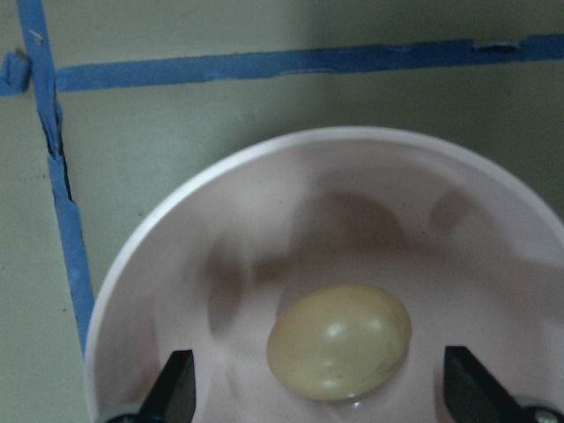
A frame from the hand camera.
**What's the distance to the egg at (339,343) from the camera position? Give it in mm.**
150

**In terms of distance to the camera, which is greater: the point at (233,169) or the point at (261,197)?**
point at (261,197)

**Is the point at (458,215) nearer the camera than the point at (226,45) is?**
Yes

**distance from camera to the point at (8,20)? Give it in mm.**
159

